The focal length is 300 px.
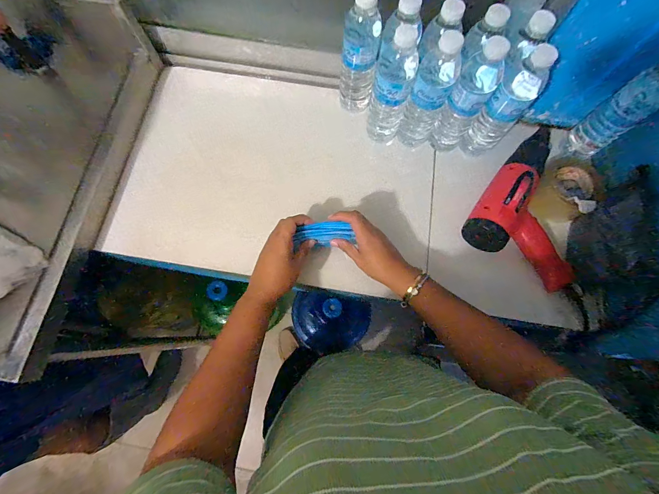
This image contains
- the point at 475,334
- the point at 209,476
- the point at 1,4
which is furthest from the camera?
the point at 1,4

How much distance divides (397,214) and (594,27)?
1.298ft

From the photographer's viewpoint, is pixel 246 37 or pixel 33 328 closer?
pixel 33 328

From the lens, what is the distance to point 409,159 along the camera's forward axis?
604 millimetres

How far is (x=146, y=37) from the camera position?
22.20 inches

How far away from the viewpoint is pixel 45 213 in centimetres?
55.7

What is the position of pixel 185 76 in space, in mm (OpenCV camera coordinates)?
(-298, -352, 622)

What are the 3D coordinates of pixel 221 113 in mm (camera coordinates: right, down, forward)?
(-229, -282, 638)

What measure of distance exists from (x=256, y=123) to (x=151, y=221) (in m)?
0.297

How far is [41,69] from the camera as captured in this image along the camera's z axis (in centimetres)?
58.3

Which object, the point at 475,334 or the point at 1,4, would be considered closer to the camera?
the point at 475,334

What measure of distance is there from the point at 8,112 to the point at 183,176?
305mm

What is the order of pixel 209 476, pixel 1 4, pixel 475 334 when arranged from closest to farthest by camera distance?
pixel 209 476, pixel 475 334, pixel 1 4

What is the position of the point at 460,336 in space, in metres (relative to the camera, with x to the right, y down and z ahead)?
(0.180, 0.123, 0.415)

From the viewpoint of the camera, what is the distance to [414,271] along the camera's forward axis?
0.457m

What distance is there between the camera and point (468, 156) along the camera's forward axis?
1.936ft

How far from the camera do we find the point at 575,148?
1.924 feet

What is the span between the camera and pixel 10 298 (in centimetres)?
45.6

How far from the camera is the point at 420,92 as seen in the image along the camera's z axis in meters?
0.481

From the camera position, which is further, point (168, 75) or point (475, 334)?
point (168, 75)

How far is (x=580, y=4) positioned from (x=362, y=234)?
449mm

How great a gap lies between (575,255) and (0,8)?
3.552 ft

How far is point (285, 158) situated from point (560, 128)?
55.9 cm
